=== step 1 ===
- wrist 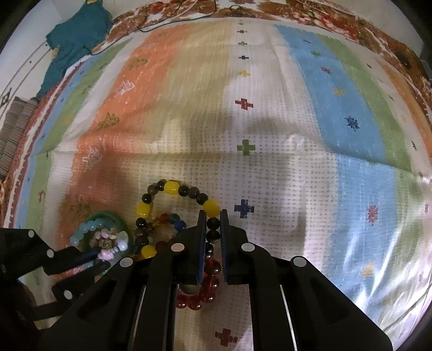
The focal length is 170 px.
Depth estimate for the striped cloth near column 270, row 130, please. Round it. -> Roughly 6 inches.
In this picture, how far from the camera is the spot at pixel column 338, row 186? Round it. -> Roughly 5 inches.
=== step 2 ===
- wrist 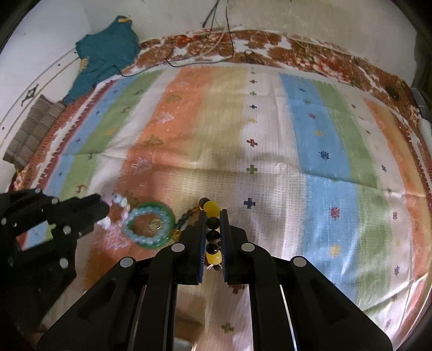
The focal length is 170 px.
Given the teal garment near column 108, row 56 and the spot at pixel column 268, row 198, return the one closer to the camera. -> The spot at pixel column 268, row 198.
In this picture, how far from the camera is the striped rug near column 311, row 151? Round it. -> Roughly 10 inches.
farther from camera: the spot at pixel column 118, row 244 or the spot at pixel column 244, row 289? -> The spot at pixel column 118, row 244.
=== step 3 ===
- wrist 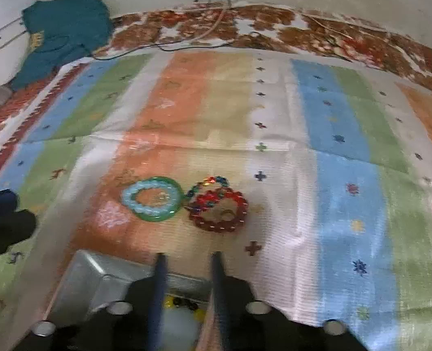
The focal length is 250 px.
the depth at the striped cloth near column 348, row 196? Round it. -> Roughly 12 inches.
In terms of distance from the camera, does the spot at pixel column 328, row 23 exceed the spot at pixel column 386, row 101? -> Yep.
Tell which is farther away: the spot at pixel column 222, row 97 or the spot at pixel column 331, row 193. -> The spot at pixel column 222, row 97.
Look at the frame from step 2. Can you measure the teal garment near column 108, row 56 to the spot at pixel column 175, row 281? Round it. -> Roughly 37 inches.
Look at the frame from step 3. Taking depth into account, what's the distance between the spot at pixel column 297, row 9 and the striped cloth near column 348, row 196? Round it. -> Roughly 32 inches.
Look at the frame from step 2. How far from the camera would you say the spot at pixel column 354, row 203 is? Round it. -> Roughly 8 inches.
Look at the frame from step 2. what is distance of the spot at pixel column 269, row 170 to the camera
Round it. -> Roughly 10 inches.
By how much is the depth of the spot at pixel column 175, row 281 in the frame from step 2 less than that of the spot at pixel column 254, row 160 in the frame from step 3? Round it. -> 12 inches.
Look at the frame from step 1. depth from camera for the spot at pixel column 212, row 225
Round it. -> Roughly 5 inches.
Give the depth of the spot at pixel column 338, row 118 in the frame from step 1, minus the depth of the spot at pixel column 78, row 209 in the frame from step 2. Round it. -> 2 inches.
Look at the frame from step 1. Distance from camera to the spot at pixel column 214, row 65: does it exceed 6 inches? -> Yep.
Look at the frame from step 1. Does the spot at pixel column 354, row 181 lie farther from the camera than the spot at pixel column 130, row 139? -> Nope.
